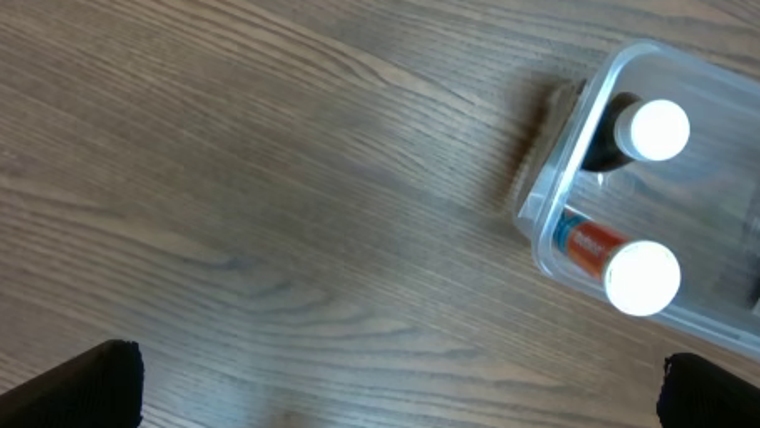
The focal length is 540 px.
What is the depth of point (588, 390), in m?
0.393
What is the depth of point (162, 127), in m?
0.358
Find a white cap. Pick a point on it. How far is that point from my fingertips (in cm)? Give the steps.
Where the fingertips would meet: at (394, 372), depth ≈ 9.5 cm
White cap: at (652, 121), depth ≈ 25.9 cm
Forward = object depth - fingertip depth = 25.9 - 9.5 = 16.4 cm
Right of the fingertips ≈ 12.2 cm
Down from the fingertips ≈ -6.2 cm
Distance = √(forward² + right² + down²) = √(16.4² + 12.2² + (-6.2)²) = 21.4 cm
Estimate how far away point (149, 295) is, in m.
0.367
